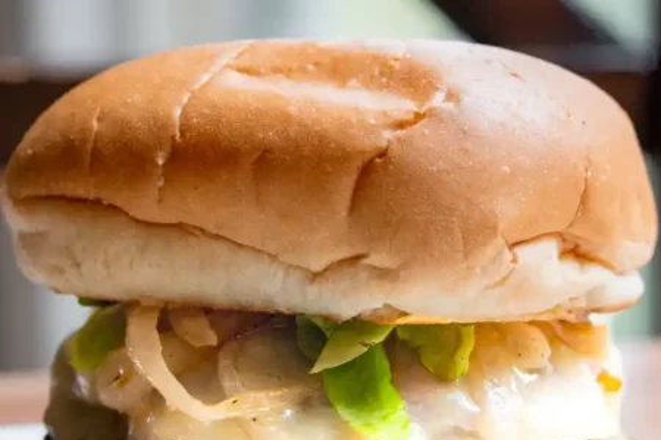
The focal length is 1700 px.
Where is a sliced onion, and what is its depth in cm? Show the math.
Pixel: (172, 386)
Edges: (127, 336), (250, 415)
Size in pixels = √((250 − 127)² + (415 − 336)²) = 146 px
Real size ≈ 2.6 cm
Distance = focal length × real size ÷ size in pixels = 1700 × 2.6 ÷ 146 = 30.3 cm
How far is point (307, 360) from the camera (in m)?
0.311
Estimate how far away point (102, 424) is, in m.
0.333
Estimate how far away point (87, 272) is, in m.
0.308
